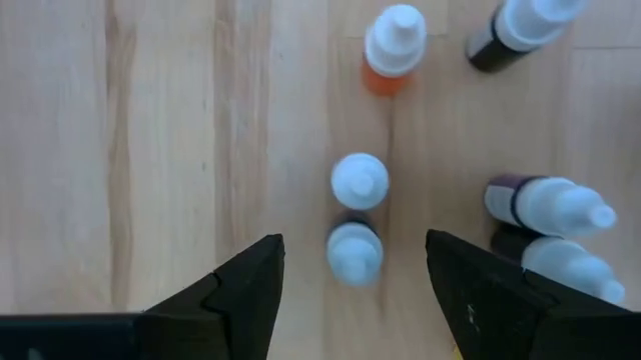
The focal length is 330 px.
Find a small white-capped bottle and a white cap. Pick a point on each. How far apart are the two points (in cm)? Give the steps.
Small white-capped bottle: pixel (355, 246), depth ≈ 9.2 cm
White cap: pixel (359, 173), depth ≈ 9.1 cm
Offset in the image plane ≈ 2.1 cm
Depth offset = 9.2 − 9.1 = 0.1 cm
Straight-line distance = √(offset in the image plane² + depth offset²) = √(2.1² + 0.1²) = 2.1 cm
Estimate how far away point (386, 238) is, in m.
0.132
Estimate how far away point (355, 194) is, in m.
0.090
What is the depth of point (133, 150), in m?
0.137
